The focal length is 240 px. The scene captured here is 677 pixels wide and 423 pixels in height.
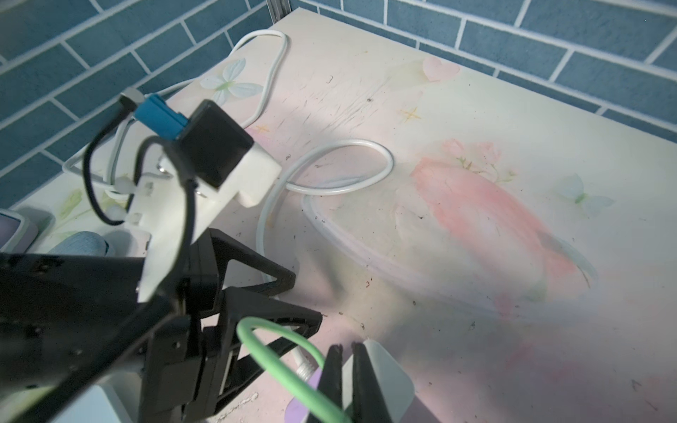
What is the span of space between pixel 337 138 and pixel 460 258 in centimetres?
19.2

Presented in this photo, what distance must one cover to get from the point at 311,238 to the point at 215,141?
0.148 meters

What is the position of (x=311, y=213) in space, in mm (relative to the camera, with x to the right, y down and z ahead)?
(-32, -6, 258)

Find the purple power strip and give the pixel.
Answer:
[298,404]

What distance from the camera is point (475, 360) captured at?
0.603 feet

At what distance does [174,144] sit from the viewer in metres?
0.106

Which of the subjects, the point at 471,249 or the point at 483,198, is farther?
the point at 483,198

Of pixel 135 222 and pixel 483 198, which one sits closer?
pixel 135 222

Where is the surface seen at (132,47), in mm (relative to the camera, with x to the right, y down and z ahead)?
(-328, -250, 372)

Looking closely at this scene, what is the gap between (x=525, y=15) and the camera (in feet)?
0.925

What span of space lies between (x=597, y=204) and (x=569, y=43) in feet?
0.596

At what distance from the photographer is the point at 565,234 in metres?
0.221

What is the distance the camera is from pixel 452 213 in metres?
0.241

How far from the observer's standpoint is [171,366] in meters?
0.109

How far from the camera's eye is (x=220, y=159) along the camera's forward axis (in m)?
0.111

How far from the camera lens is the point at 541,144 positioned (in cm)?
26.9

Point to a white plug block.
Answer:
(384,377)

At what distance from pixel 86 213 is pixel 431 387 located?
1.379 feet

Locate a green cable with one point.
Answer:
(277,370)

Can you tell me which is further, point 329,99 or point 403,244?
point 329,99
